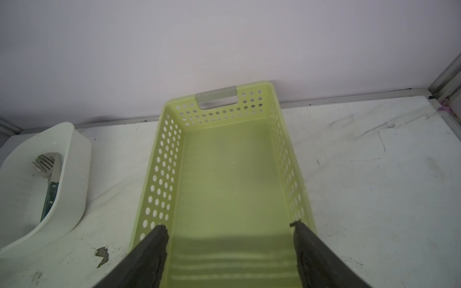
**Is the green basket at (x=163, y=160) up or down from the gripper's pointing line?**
down

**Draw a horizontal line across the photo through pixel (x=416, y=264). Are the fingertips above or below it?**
above

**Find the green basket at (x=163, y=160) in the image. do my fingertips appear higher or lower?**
lower

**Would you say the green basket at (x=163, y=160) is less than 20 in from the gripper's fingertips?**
yep

